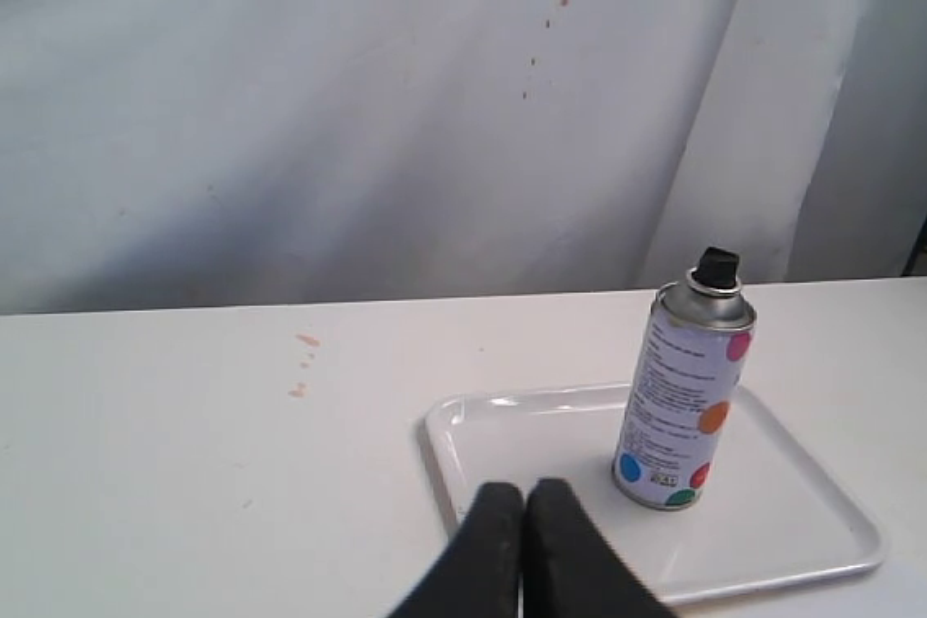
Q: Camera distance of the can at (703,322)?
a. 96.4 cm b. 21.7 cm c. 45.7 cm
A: c. 45.7 cm
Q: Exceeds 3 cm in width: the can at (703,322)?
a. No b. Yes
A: b. Yes
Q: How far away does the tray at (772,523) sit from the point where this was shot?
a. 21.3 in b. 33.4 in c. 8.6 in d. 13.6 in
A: a. 21.3 in
